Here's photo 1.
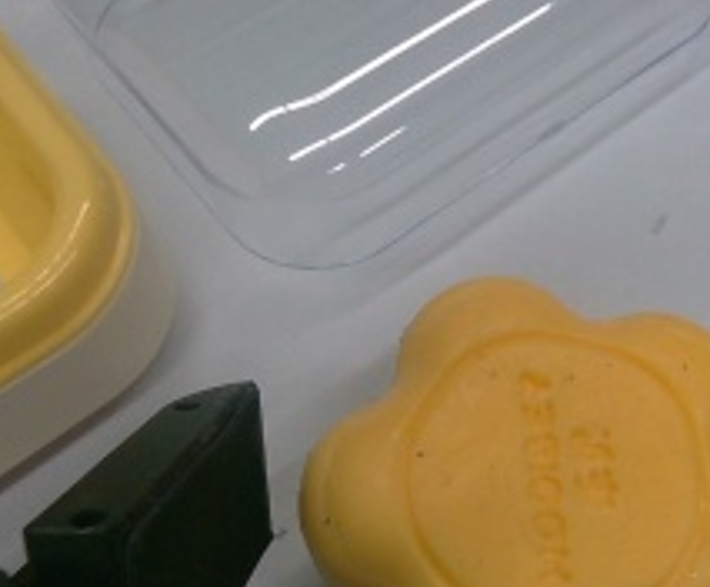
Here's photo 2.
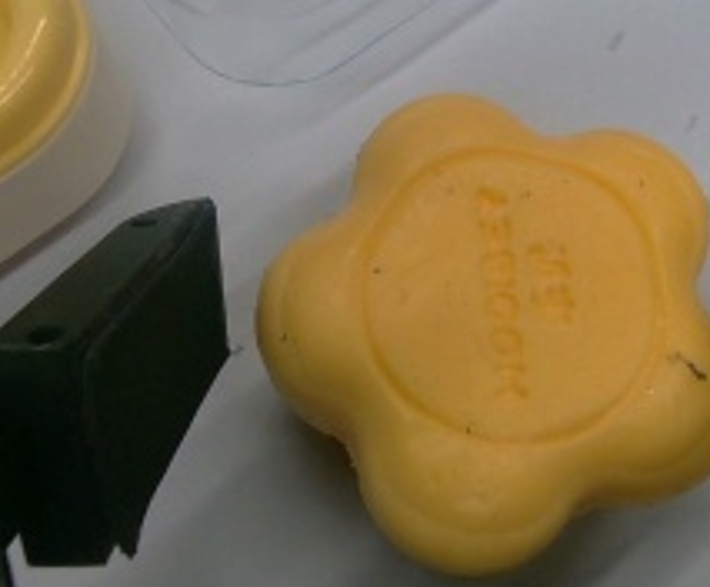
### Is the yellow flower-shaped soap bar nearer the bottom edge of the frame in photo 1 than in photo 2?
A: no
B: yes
B

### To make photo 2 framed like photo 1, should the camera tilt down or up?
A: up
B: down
A

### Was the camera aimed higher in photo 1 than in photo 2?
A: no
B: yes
B

